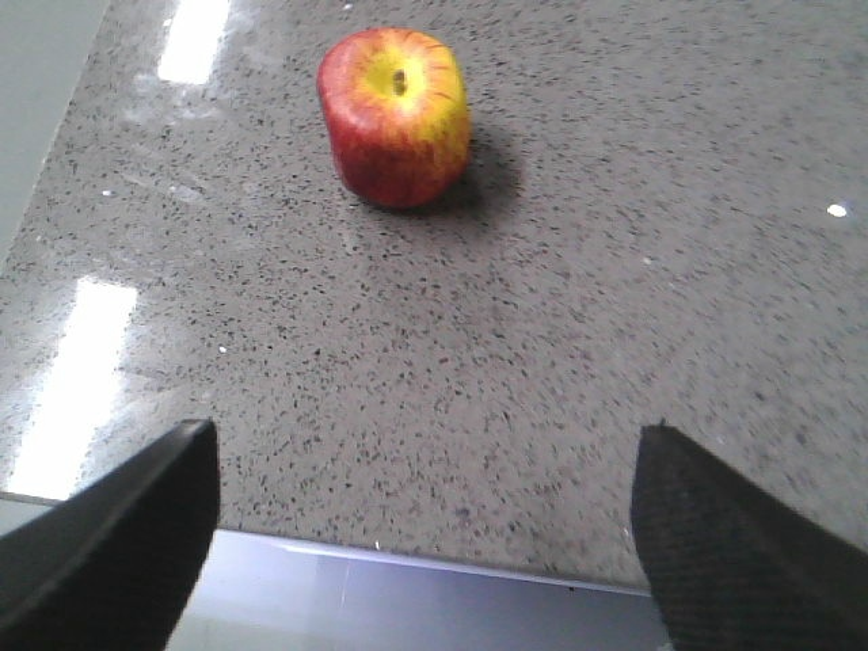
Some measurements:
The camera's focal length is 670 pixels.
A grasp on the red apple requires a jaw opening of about 57 millimetres.
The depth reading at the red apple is 270 millimetres.
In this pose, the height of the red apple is 65 millimetres.
